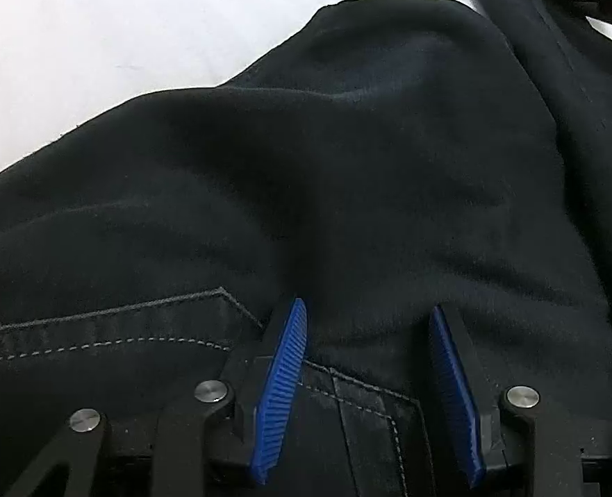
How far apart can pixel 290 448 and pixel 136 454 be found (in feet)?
0.140

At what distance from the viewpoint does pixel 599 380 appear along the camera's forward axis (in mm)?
127

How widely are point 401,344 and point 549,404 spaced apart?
0.052 metres

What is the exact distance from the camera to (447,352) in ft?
0.312

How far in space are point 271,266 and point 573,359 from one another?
0.356 feet

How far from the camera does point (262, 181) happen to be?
0.127 m

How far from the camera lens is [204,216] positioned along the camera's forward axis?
0.124 m

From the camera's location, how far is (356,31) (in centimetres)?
16.1

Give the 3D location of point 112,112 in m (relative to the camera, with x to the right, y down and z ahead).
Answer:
(-0.065, -0.043, 0.127)

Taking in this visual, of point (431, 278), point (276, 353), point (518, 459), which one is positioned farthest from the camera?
point (431, 278)

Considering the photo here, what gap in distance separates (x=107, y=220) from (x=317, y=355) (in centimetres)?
7.0

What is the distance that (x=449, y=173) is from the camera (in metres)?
0.138

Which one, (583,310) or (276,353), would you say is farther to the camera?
(583,310)

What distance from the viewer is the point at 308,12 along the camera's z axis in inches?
7.15

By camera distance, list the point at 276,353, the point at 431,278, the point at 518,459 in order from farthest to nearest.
the point at 431,278, the point at 276,353, the point at 518,459

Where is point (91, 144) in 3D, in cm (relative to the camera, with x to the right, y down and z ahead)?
(-7.0, -3.1, 12.3)

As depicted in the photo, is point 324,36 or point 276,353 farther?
point 324,36

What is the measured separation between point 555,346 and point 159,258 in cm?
12.9

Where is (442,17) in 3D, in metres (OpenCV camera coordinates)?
(0.058, -0.102, 0.163)

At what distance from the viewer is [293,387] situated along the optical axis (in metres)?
0.098

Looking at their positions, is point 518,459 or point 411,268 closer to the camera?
point 518,459

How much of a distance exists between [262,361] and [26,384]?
0.226 ft

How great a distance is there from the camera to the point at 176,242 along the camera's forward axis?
118mm
